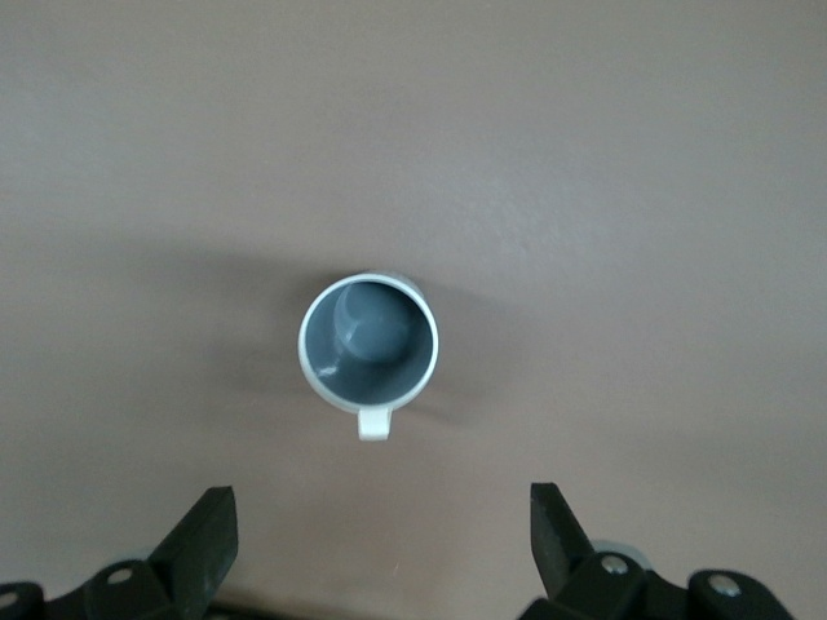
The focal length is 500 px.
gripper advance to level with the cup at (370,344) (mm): 216
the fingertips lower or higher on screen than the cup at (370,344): lower
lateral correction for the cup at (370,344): left
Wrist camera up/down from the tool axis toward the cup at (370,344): up
